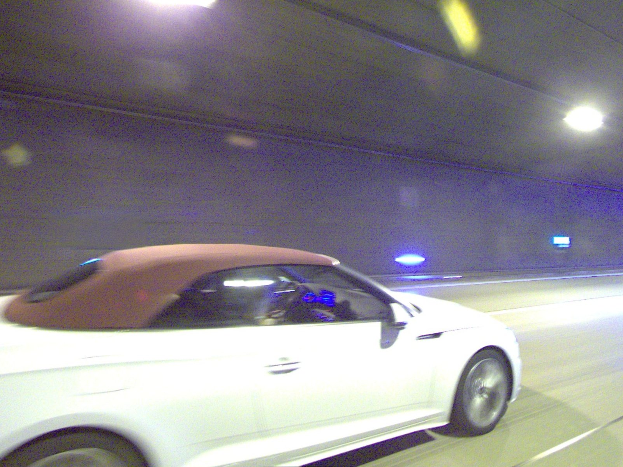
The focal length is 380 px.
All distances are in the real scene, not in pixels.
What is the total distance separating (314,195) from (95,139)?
20.0ft

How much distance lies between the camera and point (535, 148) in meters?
14.9

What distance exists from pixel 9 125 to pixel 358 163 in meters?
9.37

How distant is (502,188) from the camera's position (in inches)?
668

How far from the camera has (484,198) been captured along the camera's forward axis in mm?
16318

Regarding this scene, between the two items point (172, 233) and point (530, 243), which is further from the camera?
point (530, 243)

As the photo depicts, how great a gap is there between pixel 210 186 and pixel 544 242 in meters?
16.1

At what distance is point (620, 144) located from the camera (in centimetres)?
1382

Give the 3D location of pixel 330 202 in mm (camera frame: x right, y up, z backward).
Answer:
(602, 957, -12371)

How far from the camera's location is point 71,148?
8.75 metres

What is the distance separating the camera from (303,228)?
11.8 m

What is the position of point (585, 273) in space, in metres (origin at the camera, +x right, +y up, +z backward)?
(11.82, -1.65, -16.64)

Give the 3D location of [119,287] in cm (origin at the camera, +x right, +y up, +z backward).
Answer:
(-97, -26, -192)

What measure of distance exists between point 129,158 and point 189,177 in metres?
1.46

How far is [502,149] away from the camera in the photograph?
1494 cm

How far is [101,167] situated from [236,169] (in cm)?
335

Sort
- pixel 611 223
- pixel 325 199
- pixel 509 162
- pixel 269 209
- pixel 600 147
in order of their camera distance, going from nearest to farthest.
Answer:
pixel 269 209
pixel 325 199
pixel 600 147
pixel 509 162
pixel 611 223

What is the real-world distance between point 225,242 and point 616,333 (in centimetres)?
856

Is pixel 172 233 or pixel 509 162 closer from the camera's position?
pixel 172 233

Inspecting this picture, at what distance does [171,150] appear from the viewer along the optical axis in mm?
9887

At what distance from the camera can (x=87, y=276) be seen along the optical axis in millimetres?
1836

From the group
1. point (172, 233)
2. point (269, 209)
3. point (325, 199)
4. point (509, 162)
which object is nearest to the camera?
point (172, 233)

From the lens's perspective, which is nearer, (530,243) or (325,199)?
(325,199)
